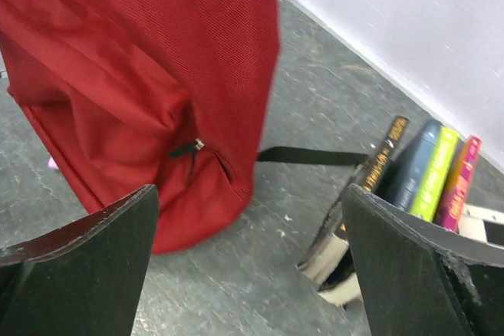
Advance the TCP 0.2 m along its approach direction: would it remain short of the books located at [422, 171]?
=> No.
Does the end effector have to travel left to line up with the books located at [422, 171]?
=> No.
